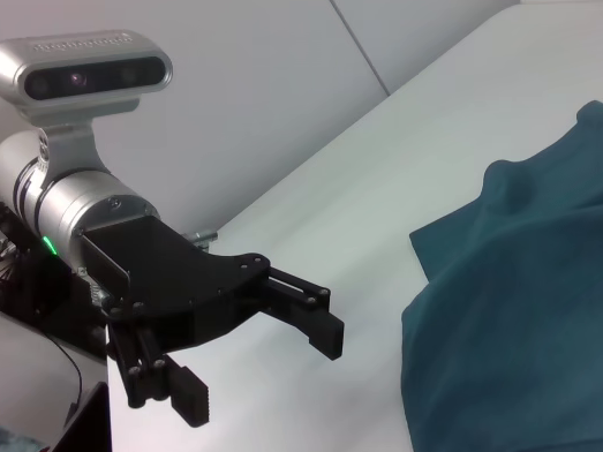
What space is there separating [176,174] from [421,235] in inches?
14.70

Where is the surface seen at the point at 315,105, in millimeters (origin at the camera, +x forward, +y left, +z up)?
(824, -16, 142)

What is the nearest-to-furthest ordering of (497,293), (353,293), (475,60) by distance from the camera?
(497,293), (353,293), (475,60)

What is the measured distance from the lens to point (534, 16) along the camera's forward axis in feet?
2.392

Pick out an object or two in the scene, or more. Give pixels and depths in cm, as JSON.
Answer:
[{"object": "shirt", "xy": [568, 326], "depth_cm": 35.5}]

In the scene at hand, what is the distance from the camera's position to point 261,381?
19.57 inches

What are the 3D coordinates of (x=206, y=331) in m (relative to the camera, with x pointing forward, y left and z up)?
(0.347, 0.046, -0.052)

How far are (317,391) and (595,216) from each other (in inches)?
7.87

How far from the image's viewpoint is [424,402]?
373mm

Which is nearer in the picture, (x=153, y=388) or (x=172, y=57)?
(x=153, y=388)

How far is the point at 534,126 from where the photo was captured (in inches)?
21.49

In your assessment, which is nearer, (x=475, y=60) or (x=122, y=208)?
(x=122, y=208)

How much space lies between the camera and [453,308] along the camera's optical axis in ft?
1.329

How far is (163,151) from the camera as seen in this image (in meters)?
0.788

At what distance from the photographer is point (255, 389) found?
1.617 feet

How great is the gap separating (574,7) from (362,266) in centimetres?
36.0

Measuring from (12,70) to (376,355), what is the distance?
0.261 m

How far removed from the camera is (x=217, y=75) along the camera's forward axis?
0.776 meters
